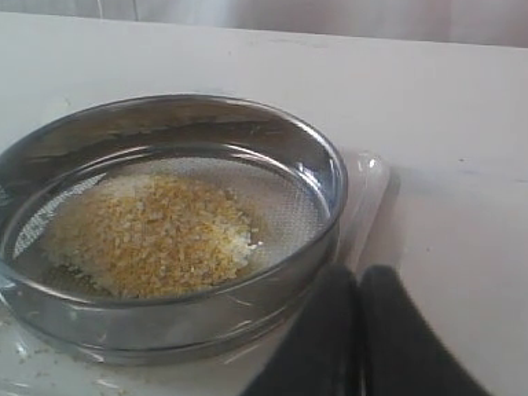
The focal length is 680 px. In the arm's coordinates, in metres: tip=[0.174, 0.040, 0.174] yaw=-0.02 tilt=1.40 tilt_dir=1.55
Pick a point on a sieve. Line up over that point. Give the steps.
Sieve: at (157, 223)
Where the gripper would land: below the picture
Offset right in the picture: about -0.104 m
Offset up in the picture: about 0.223 m
Picture right, in the arm's axes = (cos(yaw), sin(yaw)) = (cos(-0.02), sin(-0.02)) = (1.000, -0.020)
Picture up, in the arm's axes = (-sin(yaw), cos(yaw)) = (0.020, 1.000)
Move = offset right * picture right + offset up * picture up = -0.104 * (1.000, -0.020) + 0.223 * (0.020, 1.000) = (-0.100, 0.225) m
New position = tip + move = (0.174, 0.040) + (-0.100, 0.225) = (0.074, 0.265) m
Length of the move = sqrt((-0.100)^2 + 0.225^2) = 0.246 m
Lined up before the move (within 0.02 m)? 0.246 >= 0.02, so no
